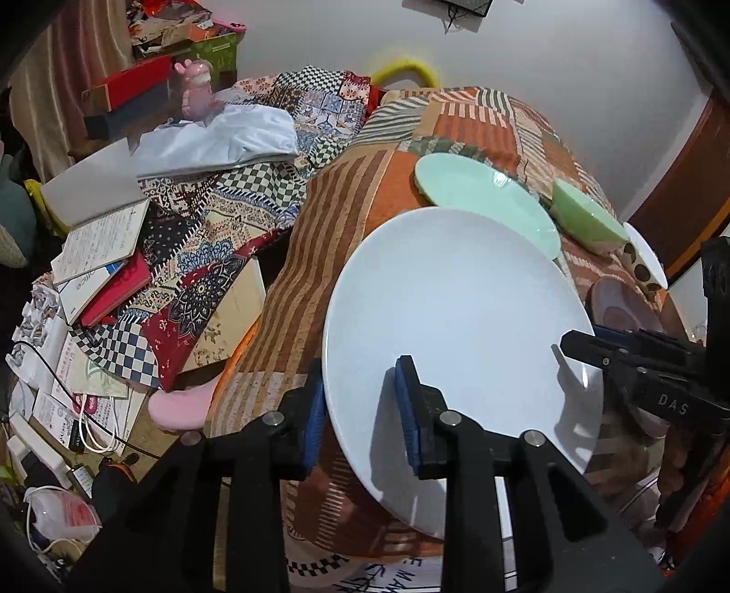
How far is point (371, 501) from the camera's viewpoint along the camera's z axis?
106mm

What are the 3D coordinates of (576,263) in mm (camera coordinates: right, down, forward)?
(241, -36, 253)

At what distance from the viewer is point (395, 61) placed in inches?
44.21

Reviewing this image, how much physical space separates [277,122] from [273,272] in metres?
0.464

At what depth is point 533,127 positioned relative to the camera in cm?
54.0

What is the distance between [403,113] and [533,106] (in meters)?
1.372

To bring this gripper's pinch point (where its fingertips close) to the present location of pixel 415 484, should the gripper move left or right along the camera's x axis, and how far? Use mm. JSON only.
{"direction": "right", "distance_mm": 21}

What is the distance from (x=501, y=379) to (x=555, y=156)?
0.647 metres

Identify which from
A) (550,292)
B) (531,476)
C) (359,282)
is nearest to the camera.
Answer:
(531,476)

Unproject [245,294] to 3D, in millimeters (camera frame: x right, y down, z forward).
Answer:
(-132, 0, 289)

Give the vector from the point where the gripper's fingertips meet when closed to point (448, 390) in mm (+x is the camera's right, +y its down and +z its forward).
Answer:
(43, 14, 4)

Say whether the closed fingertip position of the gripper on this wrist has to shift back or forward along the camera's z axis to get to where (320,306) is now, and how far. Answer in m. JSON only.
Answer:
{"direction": "forward", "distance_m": 0.063}

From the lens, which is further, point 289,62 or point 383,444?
point 289,62

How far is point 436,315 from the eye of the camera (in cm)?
15.0

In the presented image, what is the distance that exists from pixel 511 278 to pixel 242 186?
466 millimetres

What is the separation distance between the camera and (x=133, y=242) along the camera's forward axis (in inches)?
12.14

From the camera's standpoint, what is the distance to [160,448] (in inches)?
9.12

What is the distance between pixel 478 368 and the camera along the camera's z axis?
146 millimetres

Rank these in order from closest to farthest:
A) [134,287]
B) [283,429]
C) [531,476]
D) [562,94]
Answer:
[531,476] < [283,429] < [134,287] < [562,94]

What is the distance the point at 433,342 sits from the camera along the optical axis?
14.4cm

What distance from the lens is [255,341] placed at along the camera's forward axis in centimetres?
24.5

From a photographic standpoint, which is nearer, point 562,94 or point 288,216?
point 288,216

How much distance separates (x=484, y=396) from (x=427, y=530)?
0.264ft

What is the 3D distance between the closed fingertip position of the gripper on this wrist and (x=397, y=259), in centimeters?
5.7

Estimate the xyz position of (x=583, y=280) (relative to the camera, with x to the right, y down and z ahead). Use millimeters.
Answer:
(234, -15, 235)

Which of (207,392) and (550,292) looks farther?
(207,392)

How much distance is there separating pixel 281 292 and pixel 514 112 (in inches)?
28.82
